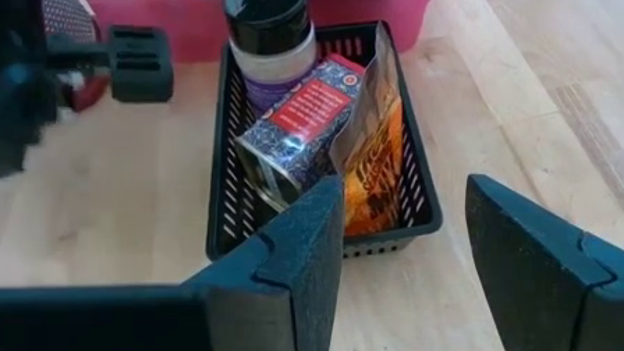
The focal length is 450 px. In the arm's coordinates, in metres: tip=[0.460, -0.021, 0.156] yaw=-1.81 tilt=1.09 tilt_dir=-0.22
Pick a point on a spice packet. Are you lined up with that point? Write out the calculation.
Spice packet: pixel (308, 128)
Where the gripper would land, going straight down: below the image
Error right in the image: about -0.042 m
Error up in the image: about 0.092 m
Image right, in the arm's axes = (cos(yaw), sin(yaw)) = (cos(-1.81), sin(-1.81)) = (-0.237, -0.972)
Image up, in the arm's axes = (-sin(yaw), cos(yaw)) = (0.972, -0.237)
Move = error right * image right + error up * image up = -0.042 * (-0.237, -0.972) + 0.092 * (0.972, -0.237) = (0.099, 0.019) m
Goal = tip + move = (0.460, -0.021) + (0.099, 0.019) = (0.559, -0.002) m
Distance to move = sqrt(0.099^2 + 0.019^2) = 0.101 m
Lined up (within 0.02 m)? 0.101 >= 0.02, so no
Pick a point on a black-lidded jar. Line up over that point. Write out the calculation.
Black-lidded jar: pixel (270, 22)
Where the gripper would land, going straight down: below the image
Error right in the image: about -0.057 m
Error up in the image: about 0.124 m
Image right, in the arm's axes = (cos(yaw), sin(yaw)) = (cos(-1.81), sin(-1.81)) = (-0.237, -0.972)
Image up, in the arm's axes = (-sin(yaw), cos(yaw)) = (0.972, -0.237)
Move = error right * image right + error up * image up = -0.057 * (-0.237, -0.972) + 0.124 * (0.972, -0.237) = (0.134, 0.026) m
Goal = tip + move = (0.460, -0.021) + (0.134, 0.026) = (0.594, 0.005) m
Distance to move = sqrt(0.134^2 + 0.026^2) = 0.136 m
Already lined up (within 0.02 m)? 0.136 >= 0.02, so no
